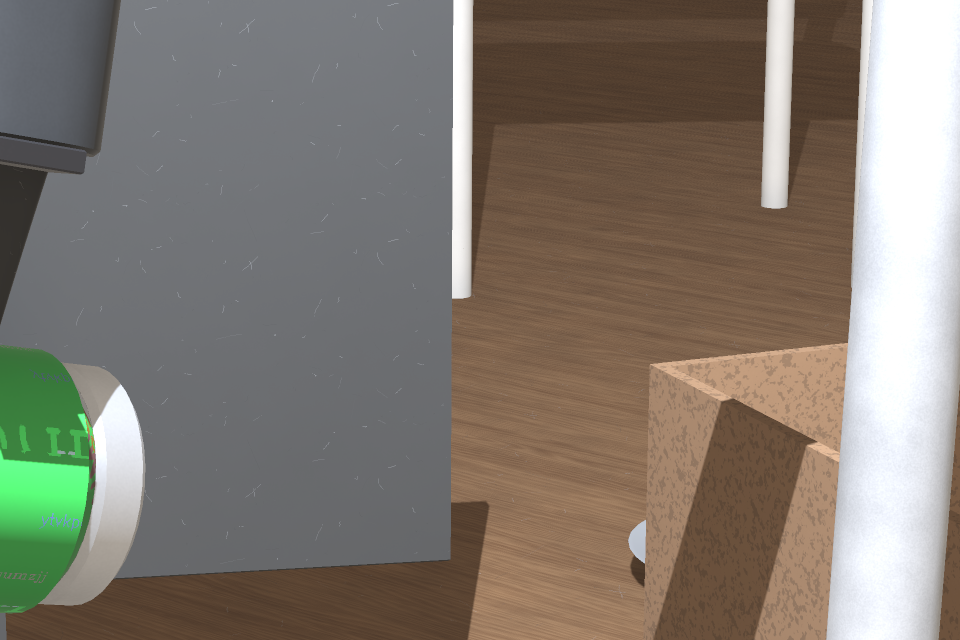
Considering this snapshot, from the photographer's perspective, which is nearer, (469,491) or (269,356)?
(269,356)

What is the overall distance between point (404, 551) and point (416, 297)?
13.4 cm

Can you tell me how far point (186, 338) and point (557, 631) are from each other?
36.3 centimetres

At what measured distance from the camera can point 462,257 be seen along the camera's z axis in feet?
7.793

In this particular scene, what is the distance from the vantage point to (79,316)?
1294 millimetres

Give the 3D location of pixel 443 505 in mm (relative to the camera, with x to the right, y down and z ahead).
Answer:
(-19, 95, 1353)

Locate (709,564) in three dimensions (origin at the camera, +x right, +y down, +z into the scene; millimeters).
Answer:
(109, 117, 1262)

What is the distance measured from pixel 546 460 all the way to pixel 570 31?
2.308 metres

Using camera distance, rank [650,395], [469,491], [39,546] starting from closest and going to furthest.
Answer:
1. [39,546]
2. [650,395]
3. [469,491]

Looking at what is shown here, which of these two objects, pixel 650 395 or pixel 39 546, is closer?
pixel 39 546

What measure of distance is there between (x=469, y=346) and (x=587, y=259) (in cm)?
35.7

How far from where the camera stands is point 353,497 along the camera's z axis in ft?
4.407

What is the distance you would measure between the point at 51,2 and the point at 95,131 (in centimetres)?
3.5

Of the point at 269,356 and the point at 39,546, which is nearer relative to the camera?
the point at 39,546

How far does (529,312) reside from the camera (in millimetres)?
2334

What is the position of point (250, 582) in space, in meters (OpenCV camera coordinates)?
(-0.142, 0.163, 1.642)

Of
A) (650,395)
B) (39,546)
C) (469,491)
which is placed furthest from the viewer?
(469,491)

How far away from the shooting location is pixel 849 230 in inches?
105.72

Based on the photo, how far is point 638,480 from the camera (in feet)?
6.082

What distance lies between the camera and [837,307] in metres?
2.361

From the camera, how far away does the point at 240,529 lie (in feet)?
4.383

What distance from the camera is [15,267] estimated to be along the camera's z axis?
65.5cm

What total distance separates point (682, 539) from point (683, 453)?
4.3cm
